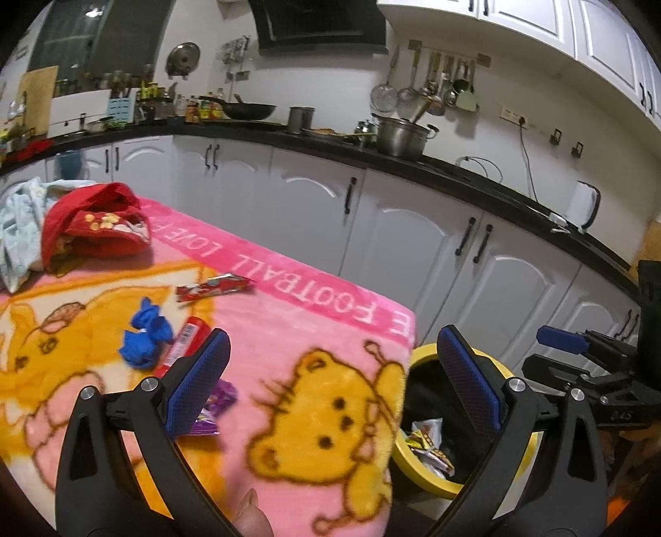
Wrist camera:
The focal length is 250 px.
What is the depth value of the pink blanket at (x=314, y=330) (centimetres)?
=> 30.2 centimetres.
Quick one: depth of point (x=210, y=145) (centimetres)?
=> 106.7 centimetres.
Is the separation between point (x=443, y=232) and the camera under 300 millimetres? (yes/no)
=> No.
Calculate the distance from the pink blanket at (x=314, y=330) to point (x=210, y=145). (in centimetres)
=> 116.6 centimetres.
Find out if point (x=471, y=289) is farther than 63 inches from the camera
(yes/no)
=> No.
